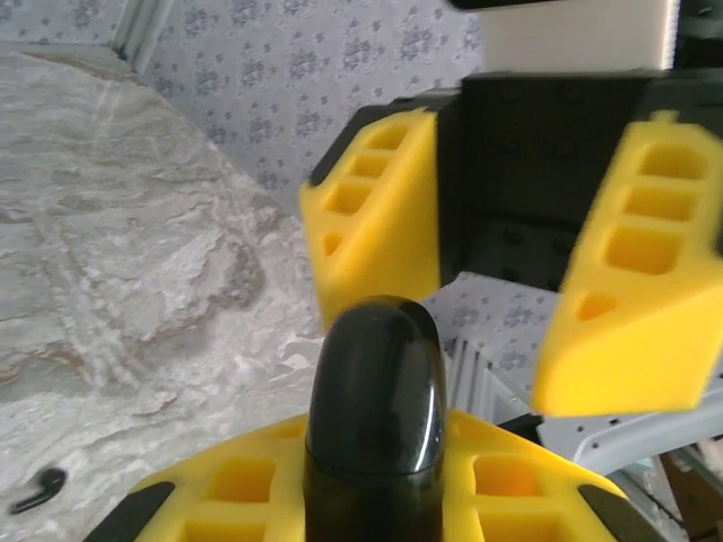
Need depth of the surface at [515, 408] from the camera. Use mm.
740 mm.
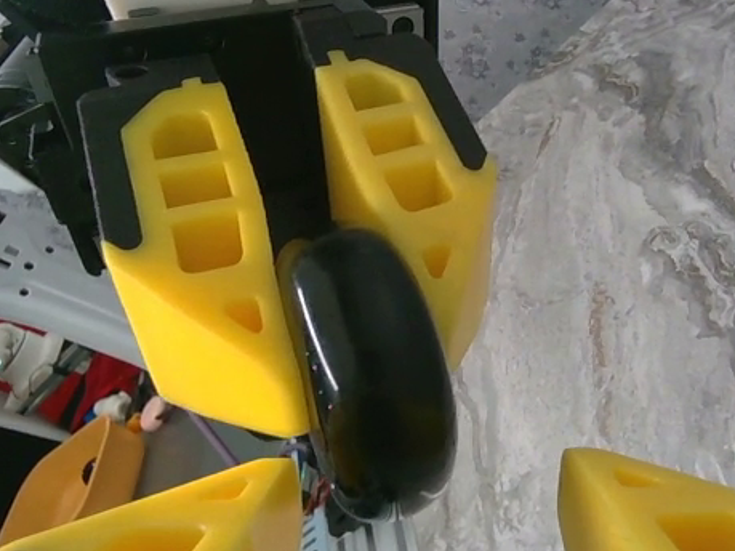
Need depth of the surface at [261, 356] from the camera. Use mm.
92 mm.
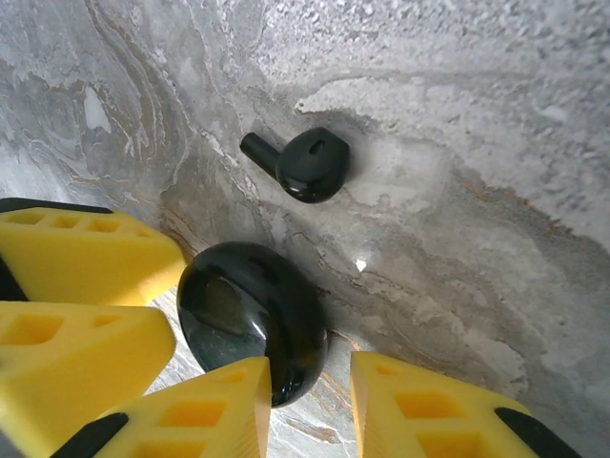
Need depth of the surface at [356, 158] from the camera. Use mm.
82 mm.
